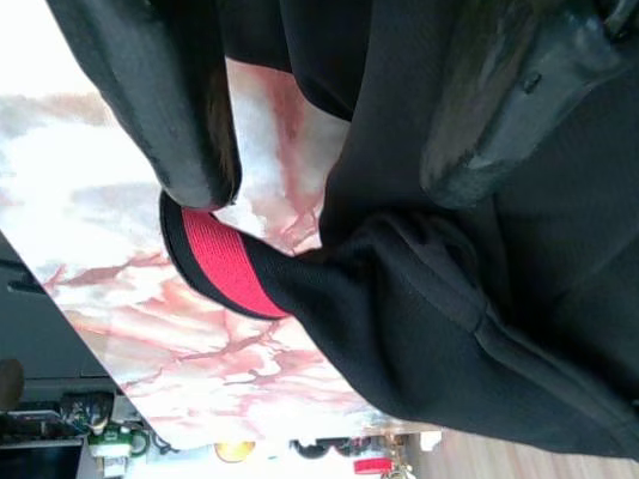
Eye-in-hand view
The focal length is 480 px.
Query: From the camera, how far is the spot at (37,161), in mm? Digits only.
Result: 223
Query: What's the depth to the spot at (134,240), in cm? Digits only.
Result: 27.9
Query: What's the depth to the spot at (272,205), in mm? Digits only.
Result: 263
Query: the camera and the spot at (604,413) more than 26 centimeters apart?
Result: no
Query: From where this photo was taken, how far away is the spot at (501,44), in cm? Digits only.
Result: 6.3
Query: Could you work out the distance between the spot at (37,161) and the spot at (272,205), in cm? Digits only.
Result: 11.5
